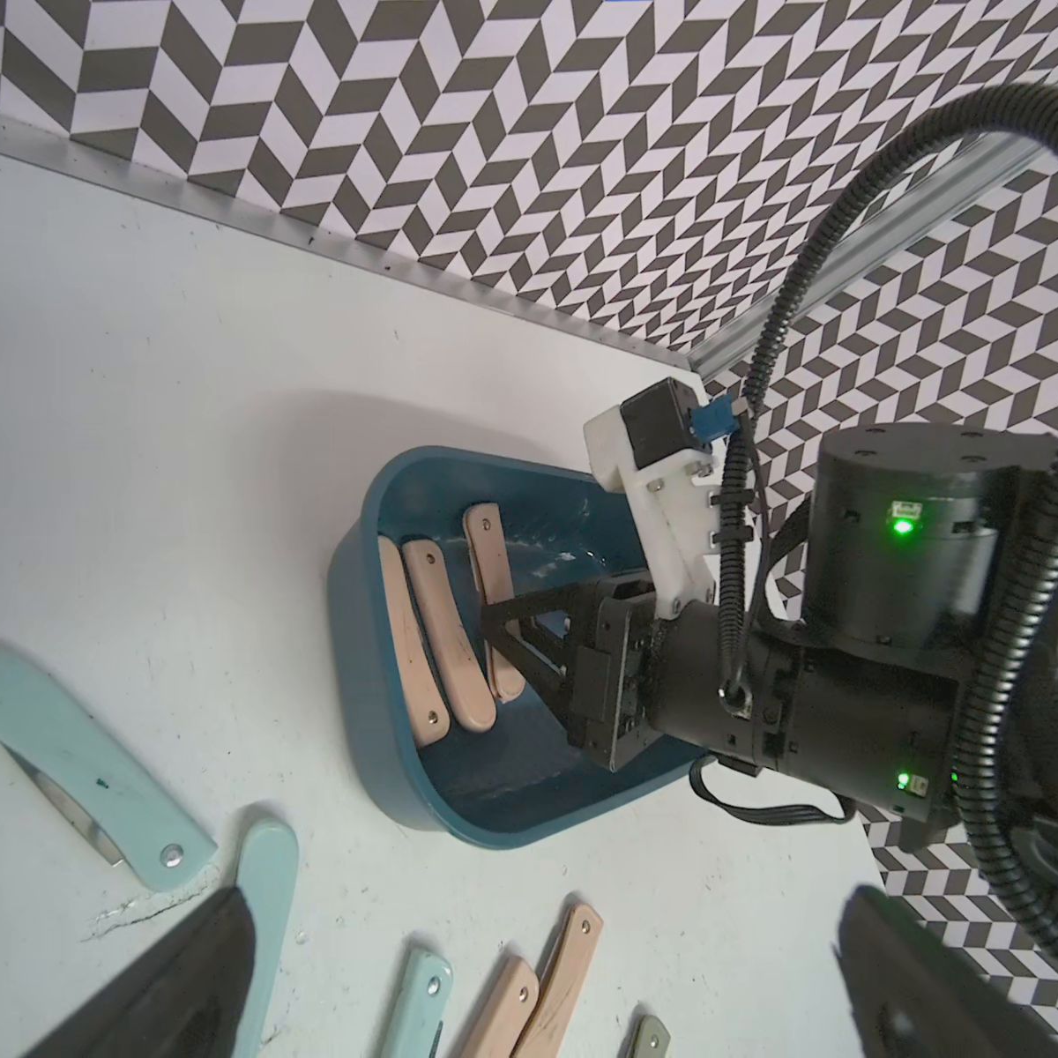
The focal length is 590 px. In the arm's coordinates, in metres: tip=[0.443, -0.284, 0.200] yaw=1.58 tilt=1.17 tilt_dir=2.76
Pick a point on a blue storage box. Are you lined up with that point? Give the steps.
Blue storage box: at (496, 787)
Where the gripper would land if lowered straight down: (184, 925)
Offset right in the picture ≈ 0.140 m
Offset up in the picture ≈ 0.064 m
Picture right, in the arm's axes = (cos(yaw), sin(yaw)) = (cos(1.58), sin(1.58)) = (-0.009, 1.000)
Picture up, in the arm's axes = (-sin(yaw), cos(yaw)) = (-1.000, -0.009)
Move = offset right × picture right + offset up × picture up = 0.140 × (-0.009, 1.000) + 0.064 × (-1.000, -0.009) = (-0.065, 0.139) m
Target = tip + move = (0.443, -0.284) + (-0.065, 0.139) = (0.378, -0.145) m
Distance to move = √((-0.065)² + 0.139²) = 0.153 m
Lined up (within 0.02 m)? 0.153 ≥ 0.02, so no
